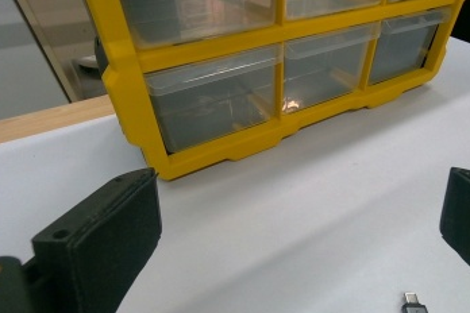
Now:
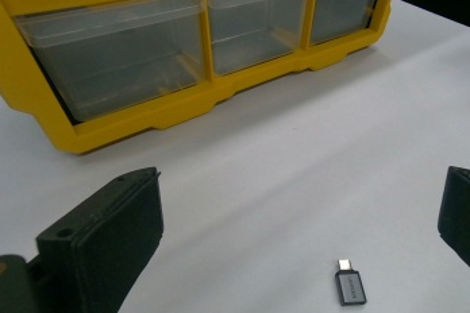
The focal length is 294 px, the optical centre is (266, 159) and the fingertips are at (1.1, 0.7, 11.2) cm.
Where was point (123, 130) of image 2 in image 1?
[205, 161]
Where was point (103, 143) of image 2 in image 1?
[188, 171]
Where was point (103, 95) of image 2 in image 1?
[192, 131]
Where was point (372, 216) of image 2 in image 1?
[435, 252]
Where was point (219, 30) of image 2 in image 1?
[288, 75]
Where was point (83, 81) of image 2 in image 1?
[179, 120]
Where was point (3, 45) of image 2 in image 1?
[134, 95]
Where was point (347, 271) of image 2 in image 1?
[414, 304]
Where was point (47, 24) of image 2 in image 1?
[164, 78]
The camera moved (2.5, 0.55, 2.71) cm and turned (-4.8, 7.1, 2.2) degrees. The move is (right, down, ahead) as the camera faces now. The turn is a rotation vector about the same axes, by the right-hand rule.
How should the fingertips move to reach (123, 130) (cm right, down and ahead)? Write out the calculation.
In image 1: (205, 161)
Lens distortion: small
With the camera's turn undone = (205, 161) rotated by (4.8, -7.1, -2.2) degrees = (165, 139)
Shift in x = 165 − 123 = 42 px
Pixels from centre = 165 − 266 = -101 px
Depth = (focal length × move right − pixels from centre × move ahead) / shift = (294 × 2.5 − (-101) × 2.71) / 42 = (735 − (-273.71)) / 42 = 1008.71 / 42 = 24.0 cm
Right of the camera ≈ -11.8 cm
Down from the camera ≈ -2.5 cm
Offset = (right, down, depth) − fingertips = (-11.8, -2.5, 24.0) − (1.1, 0.7, 11.2) = (-12.9, -3.2, 12.8) cm
Between the fingers? no
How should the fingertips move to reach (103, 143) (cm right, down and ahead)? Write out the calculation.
In image 1: (188, 171)
Lens distortion: small
With the camera's turn undone = (188, 171) rotated by (4.8, -7.1, -2.2) degrees = (148, 150)
Shift in x = 148 − 103 = 45 px
Pixels from centre = 148 − 266 = -118 px
Depth = (focal length × move right − pixels from centre × move ahead) / shift = (294 × 2.5 − (-118) × 2.71) / 45 = (735 − (-319.78)) / 45 = 1054.78 / 45 = 23.4 cm
Right of the camera ≈ -13.2 cm
Down from the camera ≈ -1.3 cm
Offset = (right, down, depth) − fingertips = (-13.2, -1.3, 23.4) − (1.1, 0.7, 11.2) = (-14.3, -2.0, 12.2) cm
Between the fingers? no
